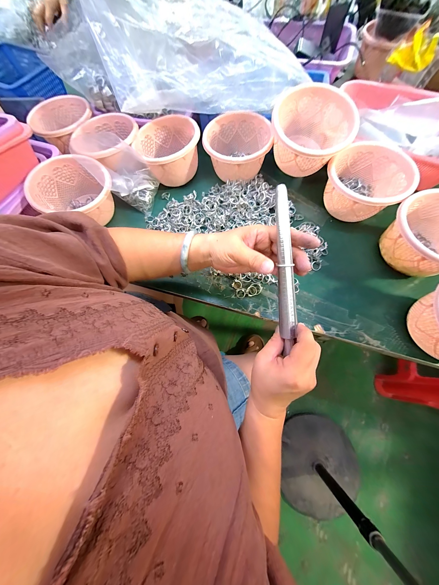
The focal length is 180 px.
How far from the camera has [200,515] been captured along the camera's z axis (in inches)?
5.60

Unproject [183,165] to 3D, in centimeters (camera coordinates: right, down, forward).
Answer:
(-7.8, -27.9, 40.4)

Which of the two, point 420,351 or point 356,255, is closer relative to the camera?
point 420,351

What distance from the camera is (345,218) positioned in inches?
15.78

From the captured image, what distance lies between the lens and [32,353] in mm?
128

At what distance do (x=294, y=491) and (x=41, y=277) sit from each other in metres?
1.18

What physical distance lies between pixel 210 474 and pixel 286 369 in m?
0.12

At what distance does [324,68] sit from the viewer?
19.06 inches

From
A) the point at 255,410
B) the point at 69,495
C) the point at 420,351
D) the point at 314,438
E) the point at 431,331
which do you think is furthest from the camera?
the point at 314,438

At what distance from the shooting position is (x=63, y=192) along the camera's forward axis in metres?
0.41

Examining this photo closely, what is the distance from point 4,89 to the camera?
0.51 m

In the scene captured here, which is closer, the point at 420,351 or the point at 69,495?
the point at 69,495

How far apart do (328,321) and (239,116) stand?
0.48 metres

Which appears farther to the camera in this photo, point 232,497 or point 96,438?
point 232,497

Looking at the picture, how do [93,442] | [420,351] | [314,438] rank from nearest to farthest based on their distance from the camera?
1. [93,442]
2. [420,351]
3. [314,438]

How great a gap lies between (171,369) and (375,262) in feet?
1.40

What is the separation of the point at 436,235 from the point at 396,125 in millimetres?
290

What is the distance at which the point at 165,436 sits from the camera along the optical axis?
6.33 inches

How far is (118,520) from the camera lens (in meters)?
0.11

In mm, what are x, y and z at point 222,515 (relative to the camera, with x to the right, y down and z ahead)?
(2, 181, 150)

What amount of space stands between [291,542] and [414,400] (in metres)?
0.77

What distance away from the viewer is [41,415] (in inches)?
4.82

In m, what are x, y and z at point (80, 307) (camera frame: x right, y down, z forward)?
(-0.131, 0.014, 0.174)
